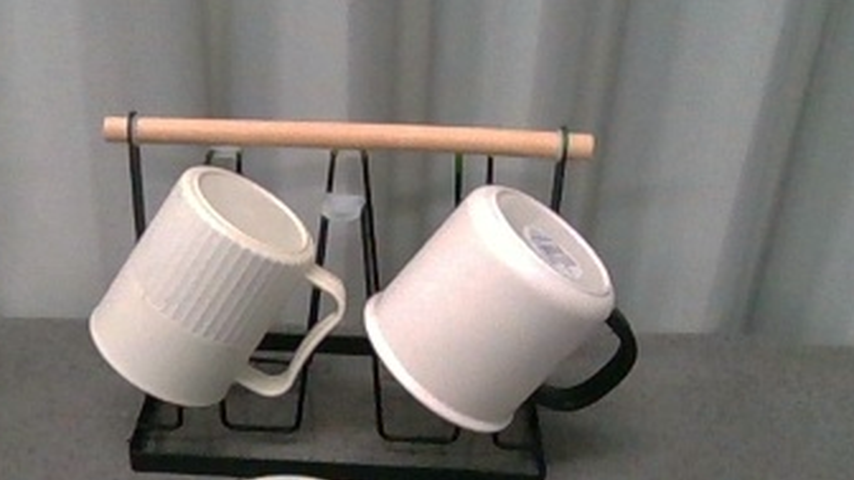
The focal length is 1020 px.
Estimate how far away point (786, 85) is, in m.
0.620
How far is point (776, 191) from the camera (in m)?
0.679
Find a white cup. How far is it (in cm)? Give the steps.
Position in the image: (194, 300)
Edge pixels: (161, 397), (286, 209)
Size in the image = sqrt((286 - 161)**2 + (397 - 209)**2) = 226 px
True size ~ 11.5 cm
Depth = focal length * true size / size in the image = 1020 * 11.5 / 226 = 51.9 cm
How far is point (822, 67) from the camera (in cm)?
64.3
